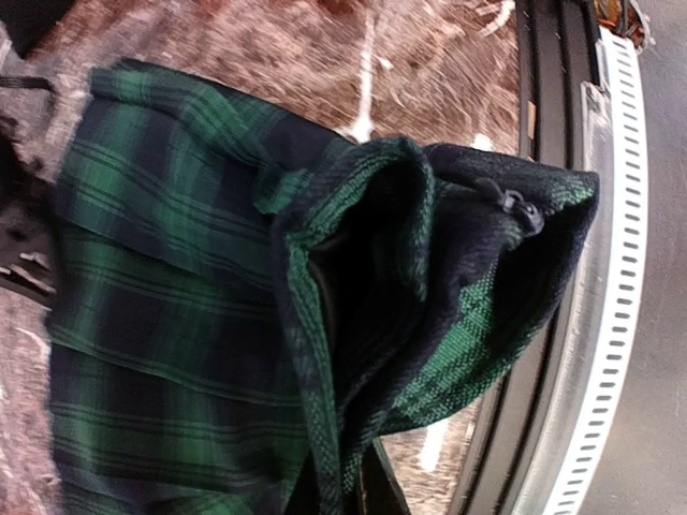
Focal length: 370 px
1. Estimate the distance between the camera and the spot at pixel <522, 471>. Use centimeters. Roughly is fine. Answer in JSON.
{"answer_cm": 23}
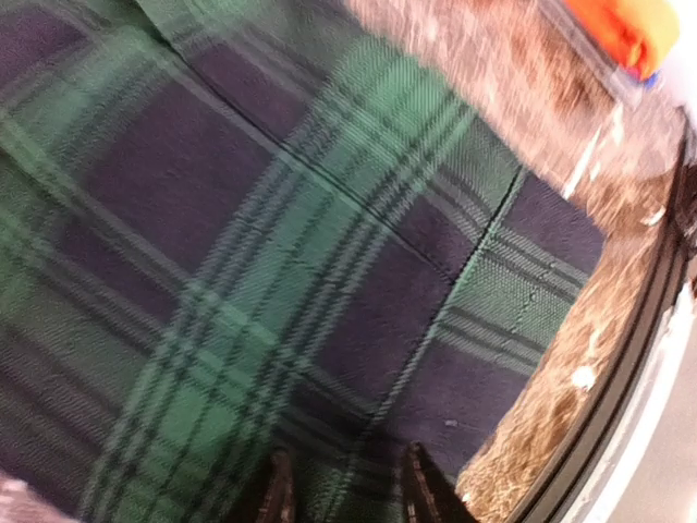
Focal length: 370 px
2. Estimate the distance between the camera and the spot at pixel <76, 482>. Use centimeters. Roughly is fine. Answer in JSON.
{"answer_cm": 8}
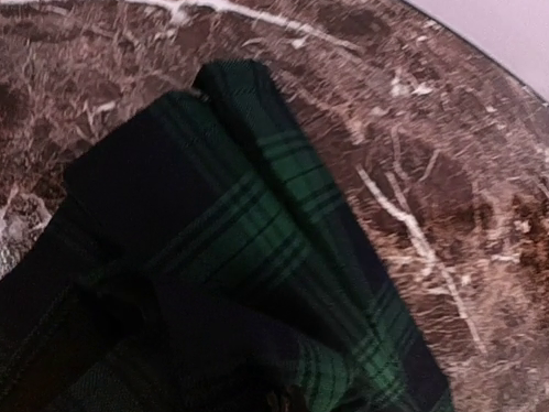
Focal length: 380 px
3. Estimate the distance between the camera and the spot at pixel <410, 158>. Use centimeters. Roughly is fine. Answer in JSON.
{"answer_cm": 24}
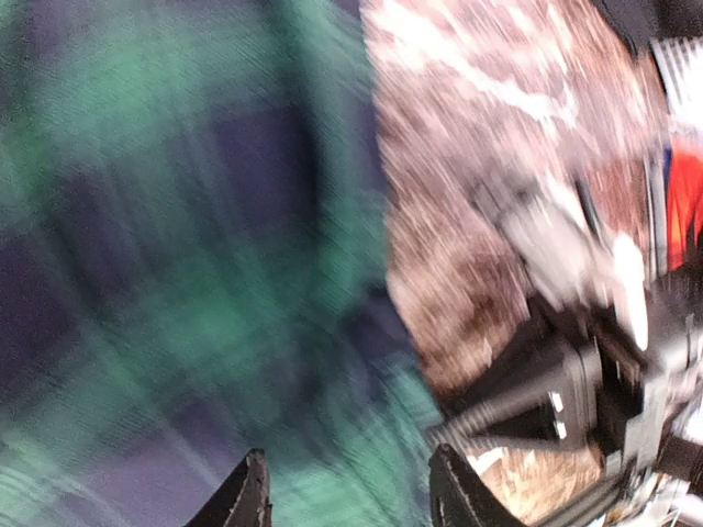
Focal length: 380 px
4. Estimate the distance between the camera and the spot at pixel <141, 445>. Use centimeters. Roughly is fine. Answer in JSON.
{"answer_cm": 10}
